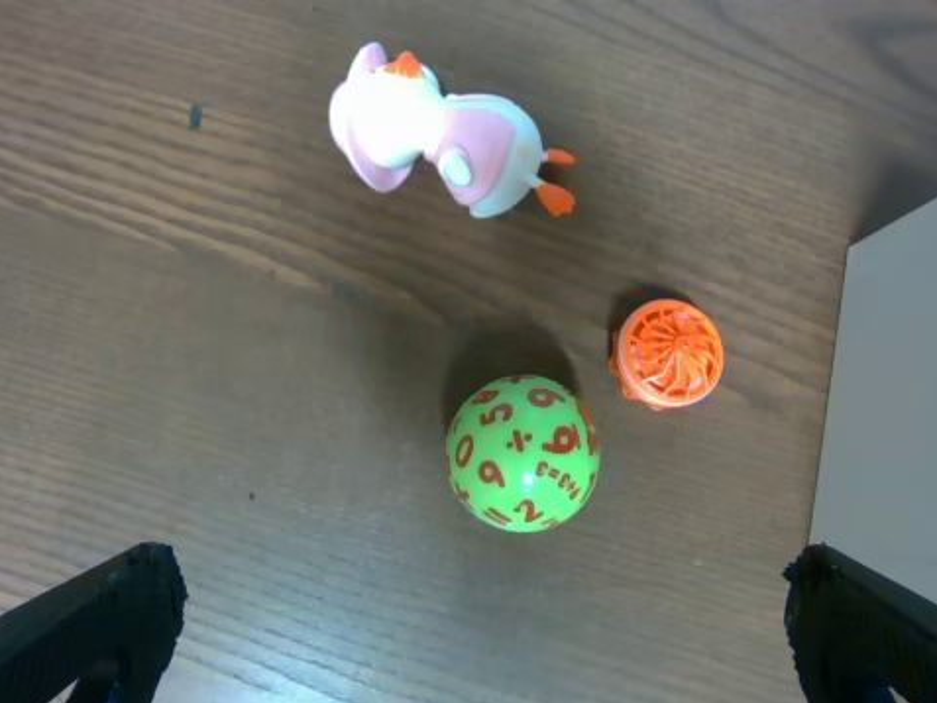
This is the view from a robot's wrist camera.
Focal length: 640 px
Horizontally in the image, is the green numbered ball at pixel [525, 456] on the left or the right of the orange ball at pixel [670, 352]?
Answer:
left
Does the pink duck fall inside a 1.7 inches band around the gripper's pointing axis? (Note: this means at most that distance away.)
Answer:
yes
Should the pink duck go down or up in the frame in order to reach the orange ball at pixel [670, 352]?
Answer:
down
